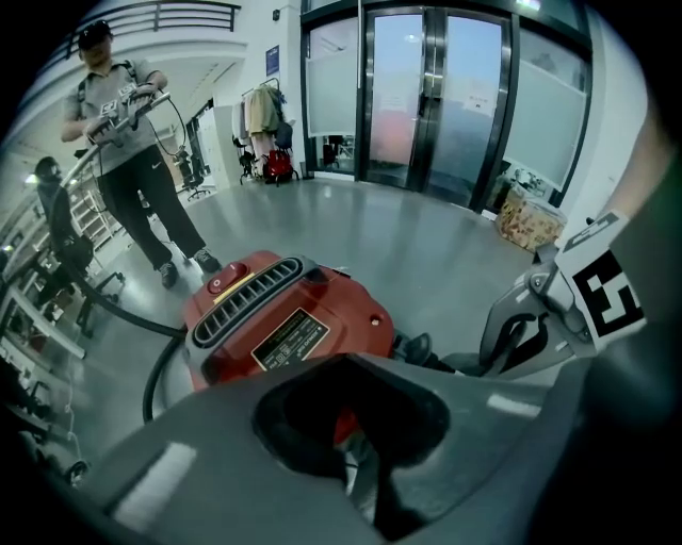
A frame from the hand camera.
<question>When you look at this picture and think about how far things are from the camera, which would you say is nearer, the point at [407, 293] or the point at [242, 183]?
Options: the point at [242, 183] | the point at [407, 293]</question>
<answer>the point at [407, 293]</answer>
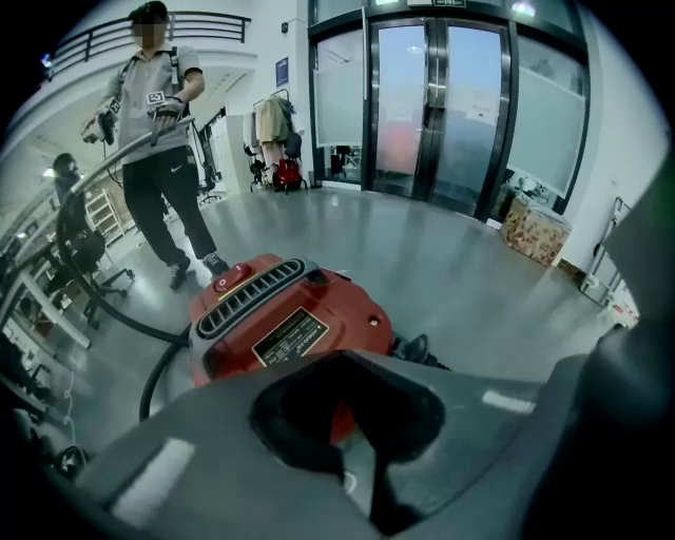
<question>When you look at this picture and think about how far things are from the camera, which would you say is nearer, the point at [231, 220] or the point at [303, 182]?
Options: the point at [303, 182] | the point at [231, 220]</question>
<answer>the point at [231, 220]</answer>
